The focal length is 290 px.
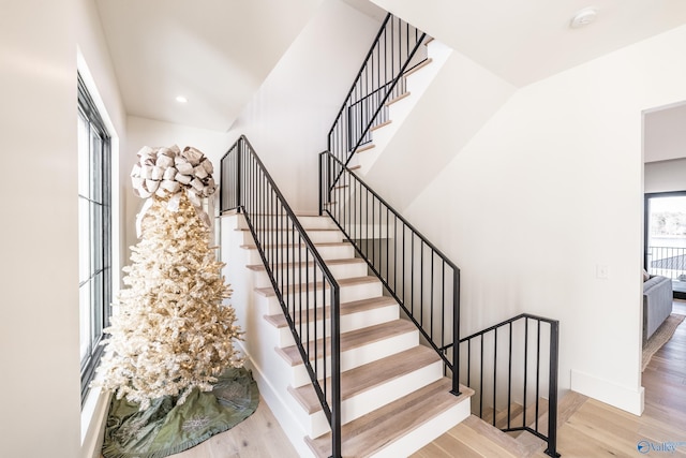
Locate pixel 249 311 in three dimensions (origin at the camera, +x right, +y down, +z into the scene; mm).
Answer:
(-906, 798, 2785)

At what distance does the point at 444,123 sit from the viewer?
10.0ft

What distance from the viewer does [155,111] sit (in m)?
3.33

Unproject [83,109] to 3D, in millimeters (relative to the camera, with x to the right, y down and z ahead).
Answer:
(-1713, -784, 1899)

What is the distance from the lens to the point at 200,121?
3.64m

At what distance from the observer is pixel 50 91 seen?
104 cm

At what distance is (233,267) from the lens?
3223 millimetres

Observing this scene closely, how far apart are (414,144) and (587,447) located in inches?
114

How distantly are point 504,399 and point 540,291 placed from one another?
1.34 meters

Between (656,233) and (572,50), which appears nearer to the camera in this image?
(572,50)

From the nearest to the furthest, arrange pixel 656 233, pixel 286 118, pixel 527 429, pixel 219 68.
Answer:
pixel 527 429, pixel 219 68, pixel 286 118, pixel 656 233

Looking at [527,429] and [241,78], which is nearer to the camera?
[527,429]

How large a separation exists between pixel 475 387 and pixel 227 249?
3330mm

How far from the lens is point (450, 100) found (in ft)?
9.36

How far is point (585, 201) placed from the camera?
8.01 feet

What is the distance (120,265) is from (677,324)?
23.8 ft

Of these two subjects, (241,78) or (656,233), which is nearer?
(241,78)

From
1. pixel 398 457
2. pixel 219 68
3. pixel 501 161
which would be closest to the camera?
pixel 398 457

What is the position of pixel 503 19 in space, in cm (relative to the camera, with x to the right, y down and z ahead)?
(103, -134, 185)

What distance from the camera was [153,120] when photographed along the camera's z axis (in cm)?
357

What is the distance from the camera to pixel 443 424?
6.60ft

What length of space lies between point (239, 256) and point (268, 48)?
1.94 meters

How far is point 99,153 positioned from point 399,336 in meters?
3.00
